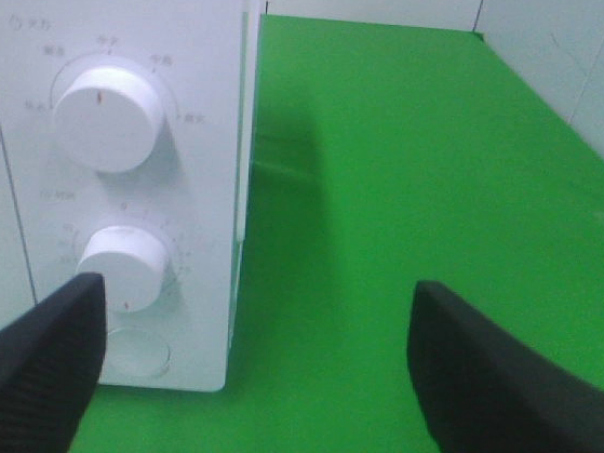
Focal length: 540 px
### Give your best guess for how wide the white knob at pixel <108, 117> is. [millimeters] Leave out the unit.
36

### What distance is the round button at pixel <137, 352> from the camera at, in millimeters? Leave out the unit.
276

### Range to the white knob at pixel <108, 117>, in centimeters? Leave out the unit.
19.5

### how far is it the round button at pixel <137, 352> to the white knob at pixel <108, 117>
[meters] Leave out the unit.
0.138

